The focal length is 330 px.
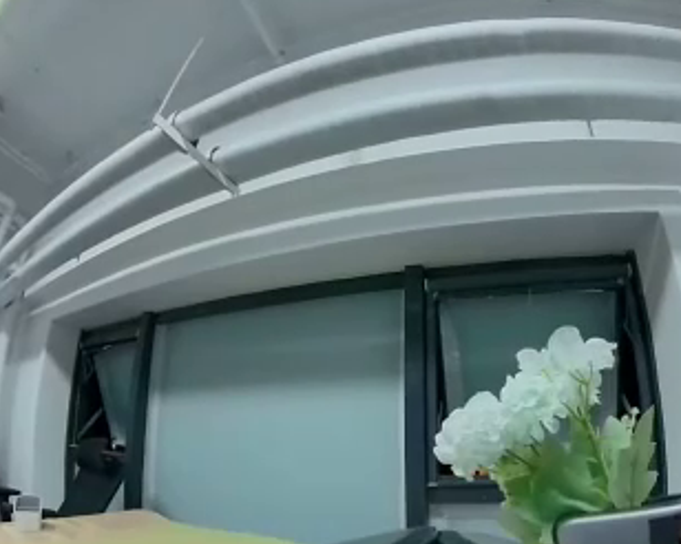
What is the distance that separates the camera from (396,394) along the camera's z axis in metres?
1.274

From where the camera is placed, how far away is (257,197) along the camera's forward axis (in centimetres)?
144.1

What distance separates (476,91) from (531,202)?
396 millimetres

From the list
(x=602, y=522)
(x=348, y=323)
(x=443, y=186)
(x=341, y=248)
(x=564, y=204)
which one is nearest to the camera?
(x=602, y=522)

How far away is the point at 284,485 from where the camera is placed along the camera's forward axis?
4.329 feet

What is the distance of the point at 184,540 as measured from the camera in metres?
0.871

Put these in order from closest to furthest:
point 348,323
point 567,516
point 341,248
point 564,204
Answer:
point 567,516 < point 564,204 < point 341,248 < point 348,323

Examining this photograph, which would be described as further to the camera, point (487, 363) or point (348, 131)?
point (487, 363)

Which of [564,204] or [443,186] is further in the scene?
[443,186]

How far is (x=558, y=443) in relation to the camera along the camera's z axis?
0.155m

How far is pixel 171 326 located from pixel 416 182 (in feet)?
5.590

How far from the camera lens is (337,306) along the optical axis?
5.222 feet

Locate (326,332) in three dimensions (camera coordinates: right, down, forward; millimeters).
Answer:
(-71, 275, 1555)

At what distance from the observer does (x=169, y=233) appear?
168.7 centimetres

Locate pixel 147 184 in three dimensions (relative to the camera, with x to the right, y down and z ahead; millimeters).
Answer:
(-807, -389, 1424)

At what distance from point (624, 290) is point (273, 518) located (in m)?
1.821

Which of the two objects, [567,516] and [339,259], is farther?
[339,259]

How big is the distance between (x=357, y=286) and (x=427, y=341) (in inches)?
17.21

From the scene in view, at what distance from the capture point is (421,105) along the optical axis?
38.67 inches

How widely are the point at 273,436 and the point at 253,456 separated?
15.3 centimetres

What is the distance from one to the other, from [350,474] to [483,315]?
89.1 centimetres

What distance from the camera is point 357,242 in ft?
4.213

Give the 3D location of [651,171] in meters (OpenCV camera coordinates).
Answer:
(1.049, -0.450, 0.900)
